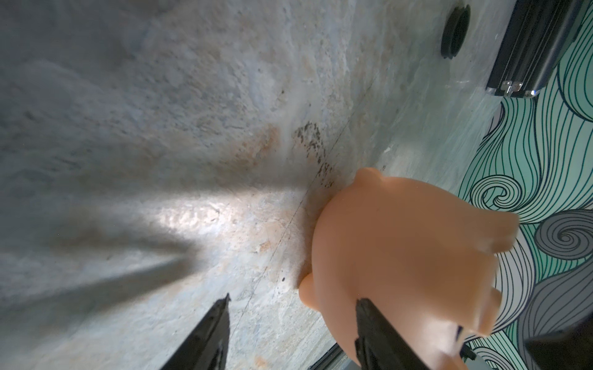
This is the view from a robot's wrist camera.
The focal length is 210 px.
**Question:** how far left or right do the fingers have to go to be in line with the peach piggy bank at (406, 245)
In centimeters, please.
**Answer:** right by 5.8 centimeters

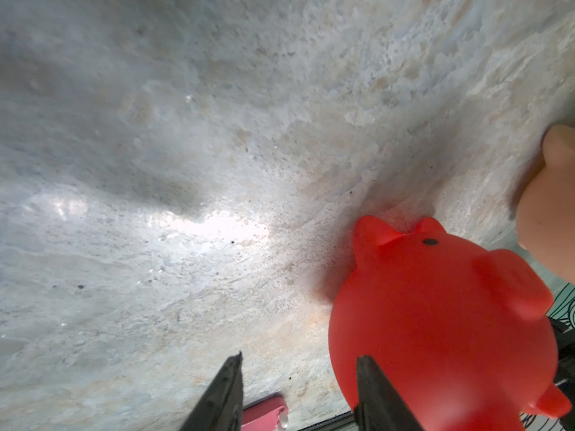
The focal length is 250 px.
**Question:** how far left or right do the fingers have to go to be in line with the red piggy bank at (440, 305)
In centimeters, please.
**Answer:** right by 6.3 centimeters

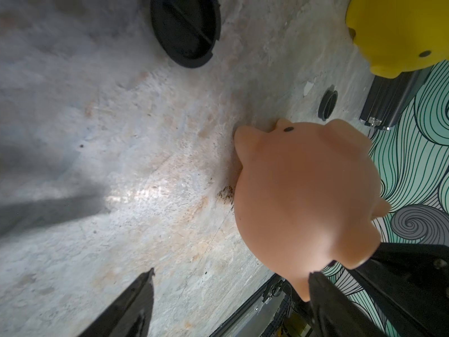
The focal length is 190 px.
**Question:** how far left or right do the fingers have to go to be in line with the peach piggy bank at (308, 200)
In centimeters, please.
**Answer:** right by 4.8 centimeters

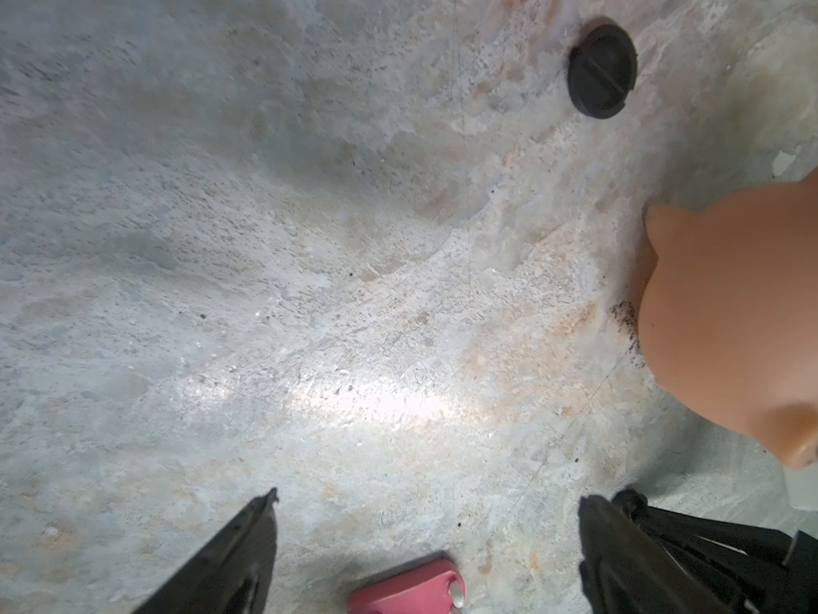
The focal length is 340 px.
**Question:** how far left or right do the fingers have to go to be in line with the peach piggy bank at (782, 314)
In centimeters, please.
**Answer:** right by 14.2 centimeters

